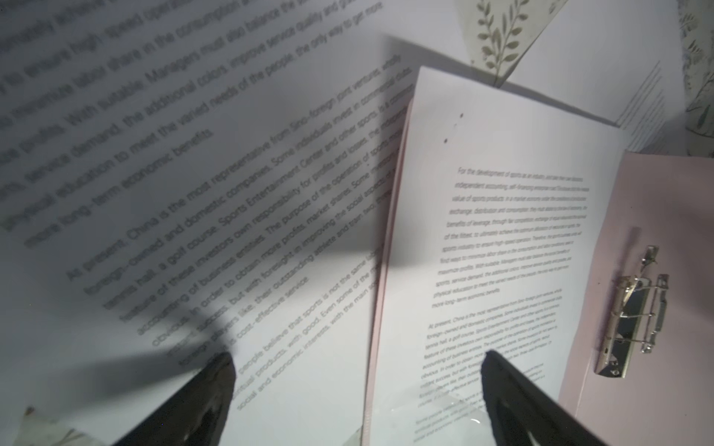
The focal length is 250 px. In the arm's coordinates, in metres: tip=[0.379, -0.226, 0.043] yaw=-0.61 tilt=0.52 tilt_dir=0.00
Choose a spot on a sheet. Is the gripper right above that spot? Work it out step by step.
Sheet: pixel (499, 205)
Going straight down, the gripper lands at: (329, 327)
Error right in the picture: about 0.106 m
Error up in the picture: about 0.049 m
Picture right, in the arm's axes = (cos(yaw), sin(yaw)) = (cos(-0.61), sin(-0.61)) = (0.820, -0.573)
Picture up, in the arm's axes = (-sin(yaw), cos(yaw)) = (0.573, 0.820)
Move = error right * picture right + error up * picture up = 0.106 * (0.820, -0.573) + 0.049 * (0.573, 0.820) = (0.115, -0.021) m
Target = tip + move = (0.379, -0.226) + (0.115, -0.021) = (0.494, -0.247) m
Distance to move = sqrt(0.115^2 + (-0.021)^2) = 0.117 m
Lined up (within 0.02 m)? 0.117 >= 0.02, so no
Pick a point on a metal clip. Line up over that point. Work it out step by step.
Metal clip: pixel (628, 313)
Going straight down, the gripper lands at: (329, 327)
Error right in the picture: about 0.284 m
Error up in the picture: about -0.053 m (measured parallel to the ground, though from here the point appears above the landing spot)
Picture right, in the arm's axes = (cos(yaw), sin(yaw)) = (cos(-0.61), sin(-0.61)) = (0.820, -0.573)
Picture up, in the arm's axes = (-sin(yaw), cos(yaw)) = (0.573, 0.820)
Move = error right * picture right + error up * picture up = 0.284 * (0.820, -0.573) + (-0.053) * (0.573, 0.820) = (0.203, -0.206) m
Target = tip + move = (0.379, -0.226) + (0.203, -0.206) = (0.582, -0.432) m
Distance to move = sqrt(0.203^2 + (-0.206)^2) = 0.289 m
Lined up before moving (within 0.02 m)? 0.289 >= 0.02, so no
